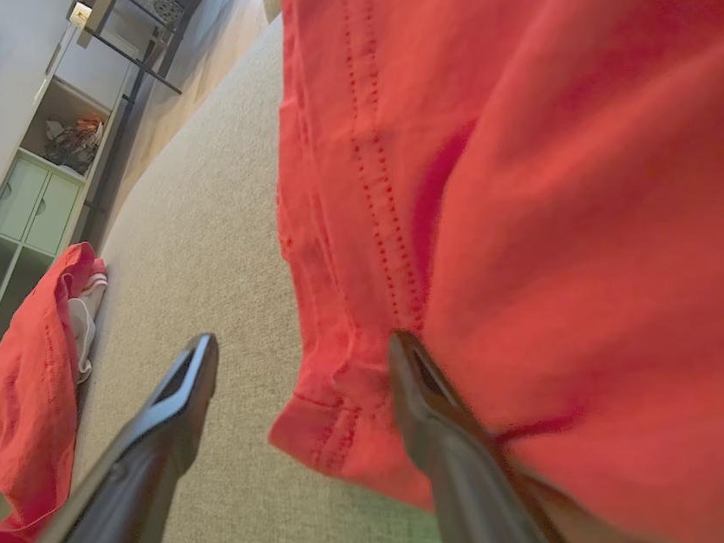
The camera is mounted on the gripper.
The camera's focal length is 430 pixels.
- camera-to-surface at (x=401, y=13) distance (centimetres): 9.6
- depth of the surface at (x=366, y=66) (centimetres): 10.0
- distance from camera to the surface at (x=388, y=384) (centimetres): 10.1
- nearer item, the surface at (x=55, y=466) vs the surface at (x=134, y=463): surface at (x=134, y=463)
- camera-to-surface at (x=20, y=532) distance (centimetres): 22.7
- the surface at (x=481, y=179) distance to camera (centimetres): 8.2
- est. distance the surface at (x=401, y=13) to the surface at (x=388, y=384) (centimetres): 8.1
